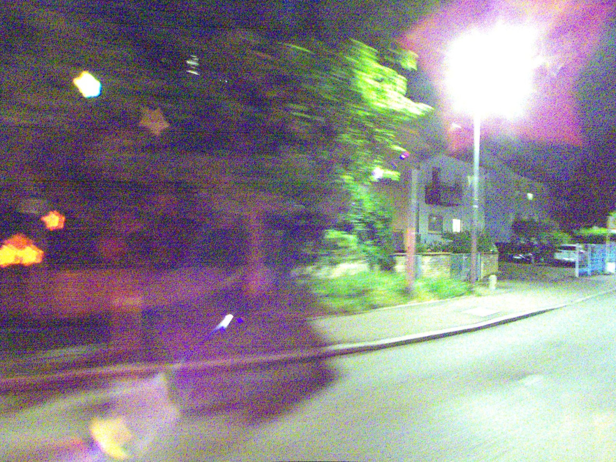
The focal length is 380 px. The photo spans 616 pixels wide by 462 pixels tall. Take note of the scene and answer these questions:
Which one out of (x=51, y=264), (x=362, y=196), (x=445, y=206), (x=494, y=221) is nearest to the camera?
(x=51, y=264)

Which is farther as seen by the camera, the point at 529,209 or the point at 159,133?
the point at 529,209

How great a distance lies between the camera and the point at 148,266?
27.7ft

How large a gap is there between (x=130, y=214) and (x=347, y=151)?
4.46 meters

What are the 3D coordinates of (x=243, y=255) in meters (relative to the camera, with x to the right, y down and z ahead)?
(-1.61, 0.58, 9.47)

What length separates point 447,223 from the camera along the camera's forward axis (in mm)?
25863

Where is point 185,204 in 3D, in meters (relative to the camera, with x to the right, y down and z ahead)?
(-2.52, -0.52, 7.90)

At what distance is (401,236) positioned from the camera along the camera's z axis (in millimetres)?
23321

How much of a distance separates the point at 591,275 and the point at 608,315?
12.4 meters

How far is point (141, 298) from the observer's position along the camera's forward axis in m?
8.31

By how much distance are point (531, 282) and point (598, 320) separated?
25.7ft

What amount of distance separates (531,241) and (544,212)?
339 inches

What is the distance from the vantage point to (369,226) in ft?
42.6

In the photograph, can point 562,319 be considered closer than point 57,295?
Yes

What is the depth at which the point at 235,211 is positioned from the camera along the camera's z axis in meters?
6.93

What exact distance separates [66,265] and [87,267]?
0.87m

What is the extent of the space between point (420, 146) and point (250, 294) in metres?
4.62

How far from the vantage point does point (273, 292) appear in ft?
27.2

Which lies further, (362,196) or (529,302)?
(362,196)

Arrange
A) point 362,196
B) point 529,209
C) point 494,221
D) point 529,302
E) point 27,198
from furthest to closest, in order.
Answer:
point 529,209
point 494,221
point 362,196
point 529,302
point 27,198

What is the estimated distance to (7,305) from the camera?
890cm

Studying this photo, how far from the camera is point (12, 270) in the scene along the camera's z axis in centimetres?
911

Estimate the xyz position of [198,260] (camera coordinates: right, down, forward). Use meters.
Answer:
(-2.53, 0.67, 8.84)
